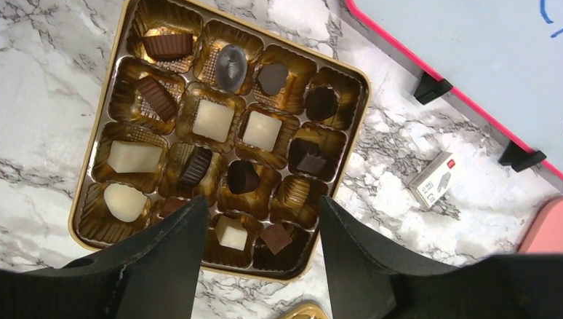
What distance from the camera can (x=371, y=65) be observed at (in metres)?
0.301

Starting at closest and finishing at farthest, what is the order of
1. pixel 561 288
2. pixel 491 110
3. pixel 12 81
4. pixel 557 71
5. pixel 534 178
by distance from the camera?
1. pixel 561 288
2. pixel 12 81
3. pixel 557 71
4. pixel 491 110
5. pixel 534 178

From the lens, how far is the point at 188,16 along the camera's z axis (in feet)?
0.700

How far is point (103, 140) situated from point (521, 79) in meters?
0.344

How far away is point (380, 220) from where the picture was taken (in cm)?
34.2

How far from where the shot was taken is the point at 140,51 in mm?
220

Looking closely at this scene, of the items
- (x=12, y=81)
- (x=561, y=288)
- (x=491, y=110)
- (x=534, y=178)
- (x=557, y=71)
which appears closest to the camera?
(x=561, y=288)

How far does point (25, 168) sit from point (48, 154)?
0.067ft

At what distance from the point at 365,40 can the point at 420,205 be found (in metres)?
0.188

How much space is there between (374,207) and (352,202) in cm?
2.8

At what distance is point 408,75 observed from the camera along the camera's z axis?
0.313m

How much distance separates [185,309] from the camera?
0.353ft

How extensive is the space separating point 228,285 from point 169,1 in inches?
9.96

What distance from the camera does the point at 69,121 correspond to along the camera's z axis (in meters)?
0.243

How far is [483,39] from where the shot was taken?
0.258 meters

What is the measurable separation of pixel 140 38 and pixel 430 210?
1.100ft

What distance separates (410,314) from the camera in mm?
55

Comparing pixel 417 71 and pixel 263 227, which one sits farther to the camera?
pixel 417 71

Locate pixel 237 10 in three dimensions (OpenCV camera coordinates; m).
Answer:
(-0.036, -0.122, 0.258)

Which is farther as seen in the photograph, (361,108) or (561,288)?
(361,108)

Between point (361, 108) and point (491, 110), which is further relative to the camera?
point (491, 110)

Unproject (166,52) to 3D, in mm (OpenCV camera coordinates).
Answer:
(-83, -77, 225)

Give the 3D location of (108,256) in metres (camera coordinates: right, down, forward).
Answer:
(-0.043, 0.024, 0.077)
